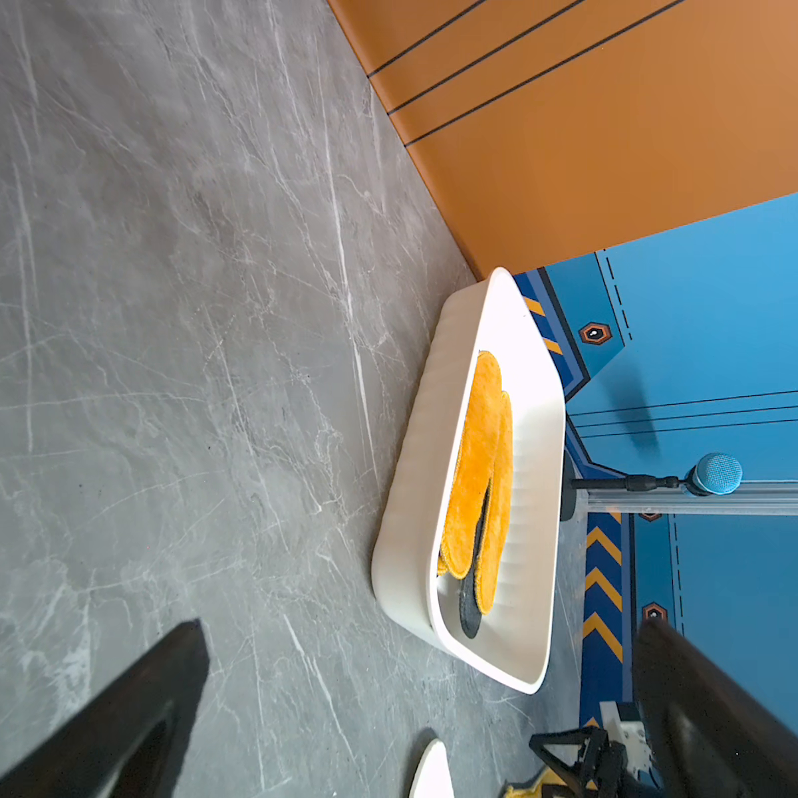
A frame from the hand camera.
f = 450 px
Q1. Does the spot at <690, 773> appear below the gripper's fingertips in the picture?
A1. yes

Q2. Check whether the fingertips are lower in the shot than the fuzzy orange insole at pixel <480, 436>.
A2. yes

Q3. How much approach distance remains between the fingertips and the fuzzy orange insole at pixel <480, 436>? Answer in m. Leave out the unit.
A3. 0.311

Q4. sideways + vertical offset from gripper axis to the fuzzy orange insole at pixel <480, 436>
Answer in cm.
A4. right by 5.5, then down by 14.6

